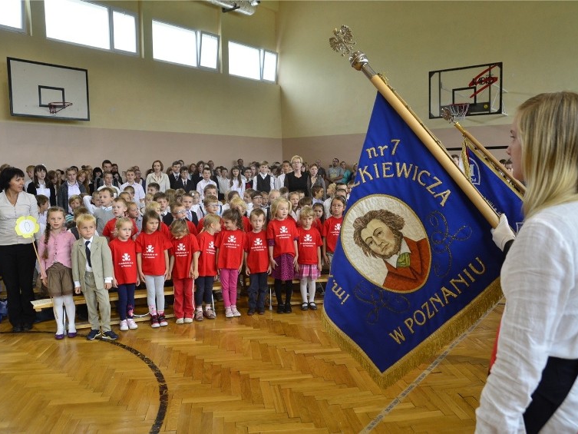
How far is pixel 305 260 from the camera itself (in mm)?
6109

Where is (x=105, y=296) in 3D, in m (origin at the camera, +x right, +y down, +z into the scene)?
(-1.96, 0.84, 5.06)

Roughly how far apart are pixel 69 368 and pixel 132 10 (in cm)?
1134

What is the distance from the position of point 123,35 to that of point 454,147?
31.1 ft

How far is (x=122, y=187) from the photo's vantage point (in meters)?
11.2

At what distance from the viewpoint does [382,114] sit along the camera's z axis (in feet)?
7.64

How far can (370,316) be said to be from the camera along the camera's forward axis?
228 cm

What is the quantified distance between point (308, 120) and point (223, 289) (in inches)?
459

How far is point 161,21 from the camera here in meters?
13.5

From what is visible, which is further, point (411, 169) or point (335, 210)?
point (335, 210)

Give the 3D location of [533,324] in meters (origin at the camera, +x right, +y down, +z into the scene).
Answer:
(0.55, 0.24, 1.08)

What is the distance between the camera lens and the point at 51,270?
5.02 meters

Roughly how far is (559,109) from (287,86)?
1650 centimetres

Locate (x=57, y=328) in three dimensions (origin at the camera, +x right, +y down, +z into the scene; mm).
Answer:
(-2477, 1193, 5068)

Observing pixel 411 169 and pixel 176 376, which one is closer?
pixel 411 169

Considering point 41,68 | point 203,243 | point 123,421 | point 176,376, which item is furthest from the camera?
point 41,68

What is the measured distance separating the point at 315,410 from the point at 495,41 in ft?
39.6

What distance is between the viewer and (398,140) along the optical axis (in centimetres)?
226

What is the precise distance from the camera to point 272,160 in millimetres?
17071

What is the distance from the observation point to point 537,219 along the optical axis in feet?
3.59

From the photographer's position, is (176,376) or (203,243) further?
(203,243)

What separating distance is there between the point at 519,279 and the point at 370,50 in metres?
14.8

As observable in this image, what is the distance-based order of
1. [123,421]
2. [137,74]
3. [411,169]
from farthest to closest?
[137,74] > [123,421] > [411,169]
